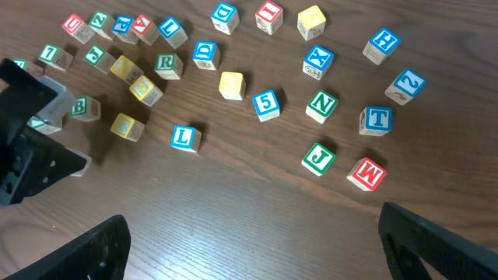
Input: If you cropped rows off the top of the photo one at a time, which of the blue-framed cube at pixel (319, 58) or the green-edged cube at pixel (319, 159) would disappear first?
Output: the blue-framed cube
Input: If the blue-framed cube at pixel (319, 58) slid steadily rightward across the picture while the yellow cube at pixel (232, 82) stayed put, would their side-to-side gap shrink at first?
Output: no
Input: Viewed upside down, would the yellow cube at pixel (232, 82) look lower in the photo than the green-edged cube at pixel (319, 159)?
Output: yes
Input: To slide the yellow cube at pixel (232, 82) until it touches the green-edged cube at pixel (319, 159), which way, right or left, must the yellow cube at pixel (232, 82) be pushed as seen in the image?
Output: right
